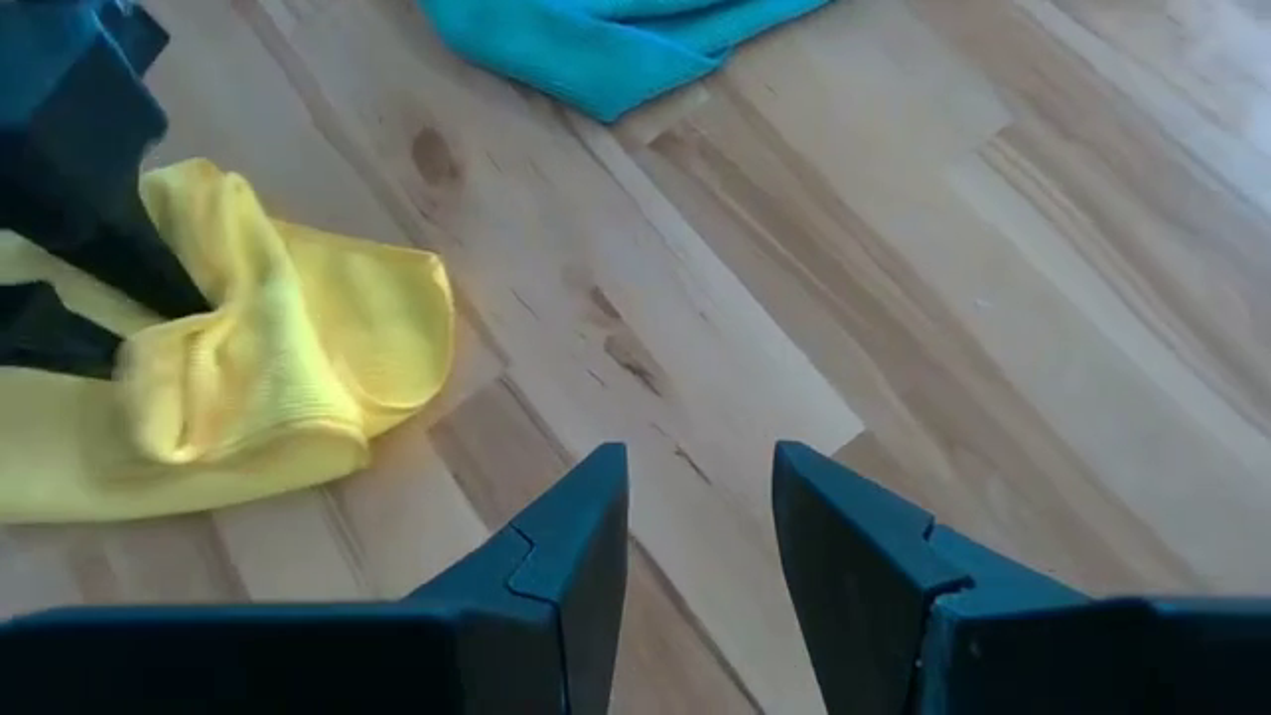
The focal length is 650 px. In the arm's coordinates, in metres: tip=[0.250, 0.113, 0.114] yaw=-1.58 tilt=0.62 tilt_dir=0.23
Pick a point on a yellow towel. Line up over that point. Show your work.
Yellow towel: pixel (249, 398)
Where the gripper would land: (736, 494)
Offset right in the picture: about -0.167 m
Offset up in the picture: about 0.032 m
Picture right, in the arm's axes = (cos(yaw), sin(yaw)) = (cos(-1.58), sin(-1.58)) = (-0.009, -1.000)
Picture up, in the arm's axes = (-sin(yaw), cos(yaw)) = (1.000, -0.009)
Move = offset right * picture right + offset up * picture up = -0.167 * (-0.009, -1.000) + 0.032 * (1.000, -0.009) = (0.034, 0.167) m
Goal = tip + move = (0.250, 0.113) + (0.034, 0.167) = (0.284, 0.280) m
Distance to move = sqrt(0.034^2 + 0.167^2) = 0.170 m
Lined up already (within 0.02 m)? 0.170 >= 0.02, so no
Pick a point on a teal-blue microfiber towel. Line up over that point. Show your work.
Teal-blue microfiber towel: pixel (602, 52)
Where the gripper would land: (736, 494)
Offset right in the picture: about -0.049 m
Offset up in the picture: about 0.181 m
Picture right, in the arm's axes = (cos(yaw), sin(yaw)) = (cos(-1.58), sin(-1.58)) = (-0.009, -1.000)
Picture up, in the arm's axes = (-sin(yaw), cos(yaw)) = (1.000, -0.009)
Move = offset right * picture right + offset up * picture up = -0.049 * (-0.009, -1.000) + 0.181 * (1.000, -0.009) = (0.181, 0.047) m
Goal = tip + move = (0.250, 0.113) + (0.181, 0.047) = (0.431, 0.160) m
Distance to move = sqrt(0.181^2 + 0.047^2) = 0.187 m
Lined up already (within 0.02 m)? 0.187 >= 0.02, so no
